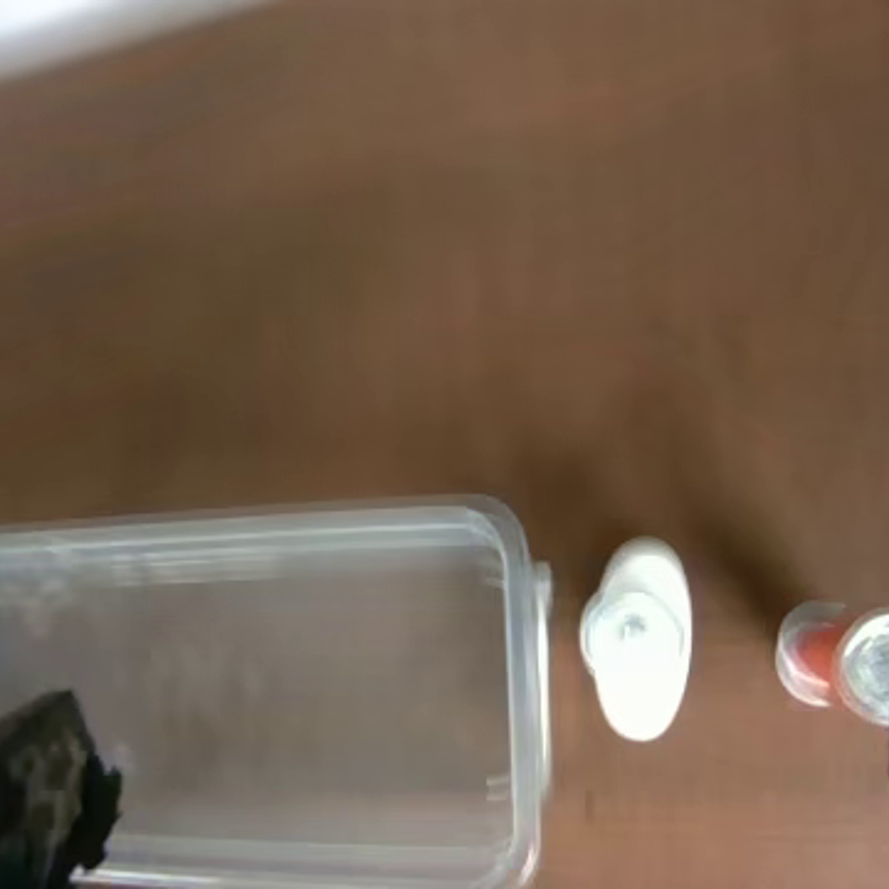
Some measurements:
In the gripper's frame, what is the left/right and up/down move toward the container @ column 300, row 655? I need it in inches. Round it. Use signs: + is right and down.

-3, 8

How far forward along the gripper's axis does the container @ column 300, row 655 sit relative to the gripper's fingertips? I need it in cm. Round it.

25

